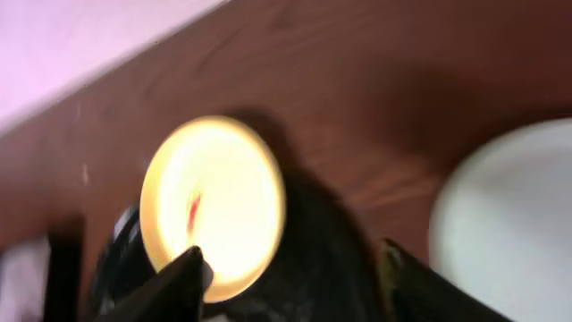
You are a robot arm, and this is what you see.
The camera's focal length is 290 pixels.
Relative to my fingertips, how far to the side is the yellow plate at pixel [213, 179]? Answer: Close to 80 millimetres to the left.
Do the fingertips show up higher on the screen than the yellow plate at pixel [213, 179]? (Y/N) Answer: N.
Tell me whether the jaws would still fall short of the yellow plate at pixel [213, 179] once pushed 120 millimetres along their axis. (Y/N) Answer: Y
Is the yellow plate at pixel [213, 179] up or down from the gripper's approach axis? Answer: Move the gripper down.
